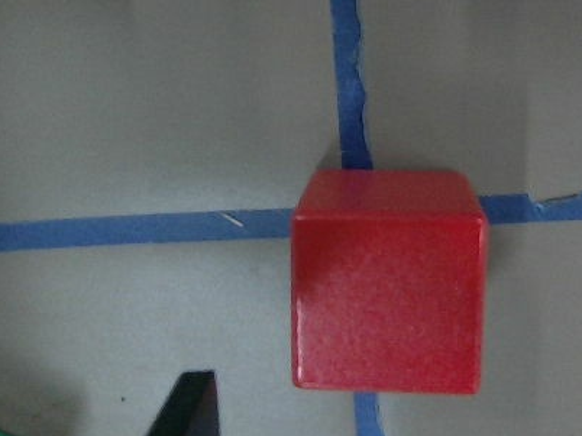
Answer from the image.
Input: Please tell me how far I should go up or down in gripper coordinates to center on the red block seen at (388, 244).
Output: Up by 32 millimeters.
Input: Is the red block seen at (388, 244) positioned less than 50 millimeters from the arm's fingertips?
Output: Yes.
